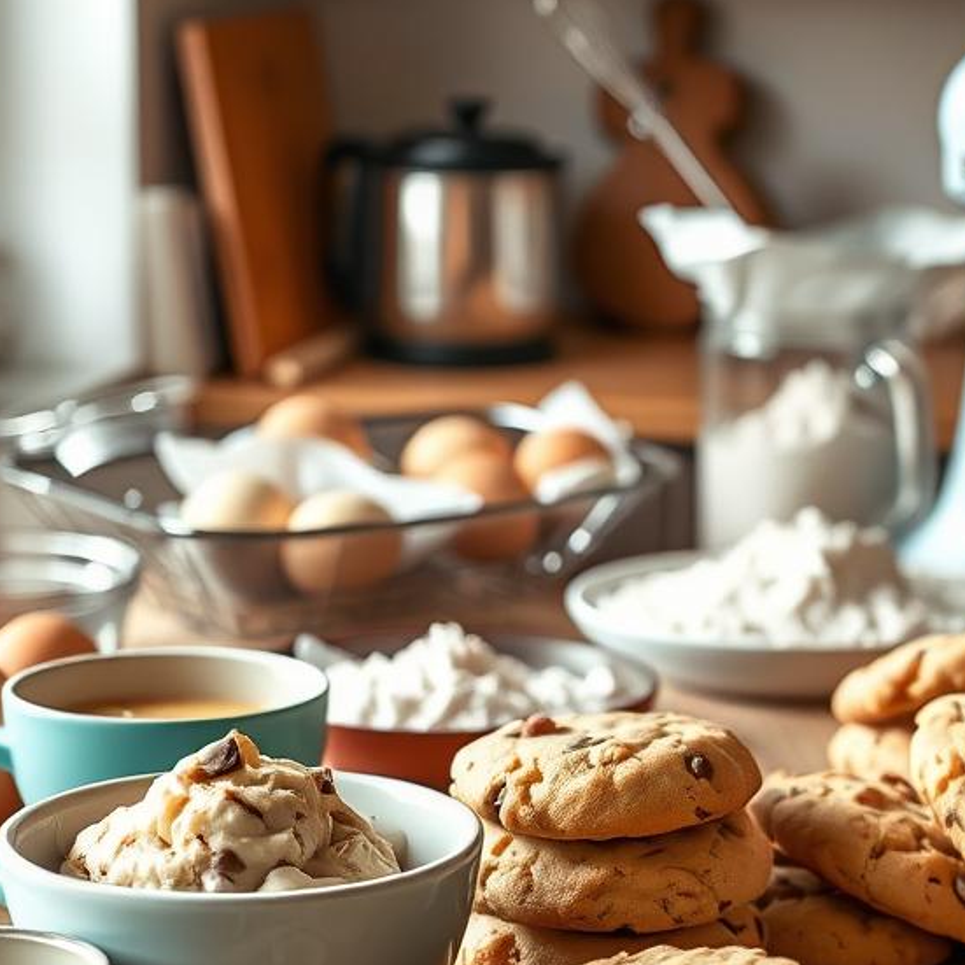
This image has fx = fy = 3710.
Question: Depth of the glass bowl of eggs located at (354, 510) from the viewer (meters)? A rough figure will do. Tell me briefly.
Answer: Approximately 1.8m.

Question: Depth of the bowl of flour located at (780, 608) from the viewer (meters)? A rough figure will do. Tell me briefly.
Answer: Approximately 1.8m.

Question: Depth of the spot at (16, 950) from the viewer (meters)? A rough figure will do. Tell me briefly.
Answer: Approximately 1.3m.

